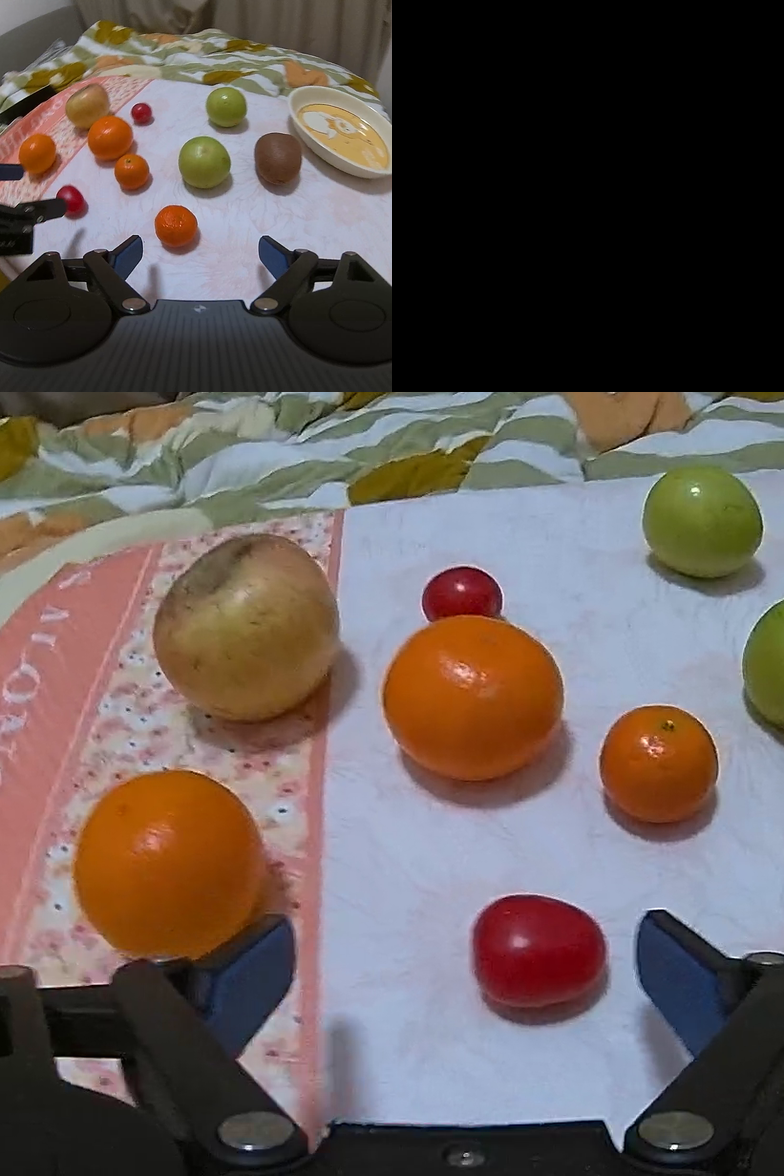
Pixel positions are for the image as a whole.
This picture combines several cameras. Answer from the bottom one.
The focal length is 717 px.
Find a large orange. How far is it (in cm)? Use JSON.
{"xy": [168, 864], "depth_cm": 17.9}
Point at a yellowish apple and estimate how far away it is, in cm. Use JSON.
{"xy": [247, 628], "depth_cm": 23.2}
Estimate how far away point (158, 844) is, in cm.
18.0
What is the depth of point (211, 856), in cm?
18.5
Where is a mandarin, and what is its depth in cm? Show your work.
Location: (657, 763)
Edge pixels: (658, 705), (658, 825)
Size in pixels = 825 - 705 = 120 px
Physical size ~ 3.7 cm
Distance from the camera = focal length * physical size / size in pixels = 717 * 3.7 / 120 = 22.1 cm
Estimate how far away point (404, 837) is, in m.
0.230
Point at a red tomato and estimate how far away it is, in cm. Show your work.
Location: (538, 950)
Edge pixels: (470, 954), (606, 954)
Size in pixels = 606 - 470 = 136 px
Physical size ~ 3.5 cm
Distance from the camera = focal length * physical size / size in pixels = 717 * 3.5 / 136 = 18.5 cm
